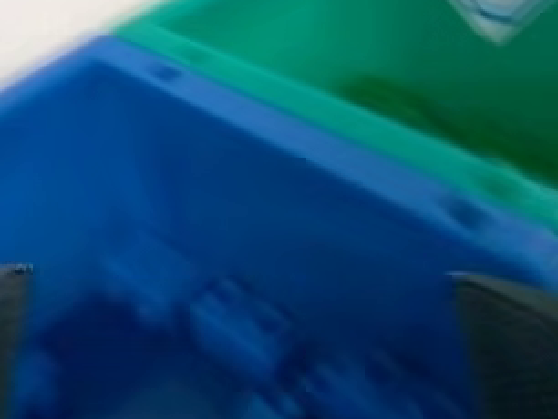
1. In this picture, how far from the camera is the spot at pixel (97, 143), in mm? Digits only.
215
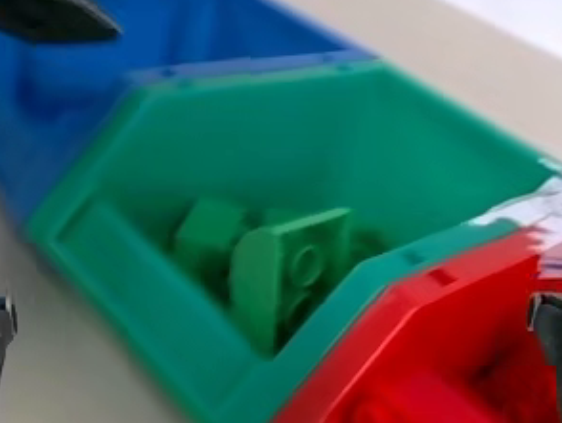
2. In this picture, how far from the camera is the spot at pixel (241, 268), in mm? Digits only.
224
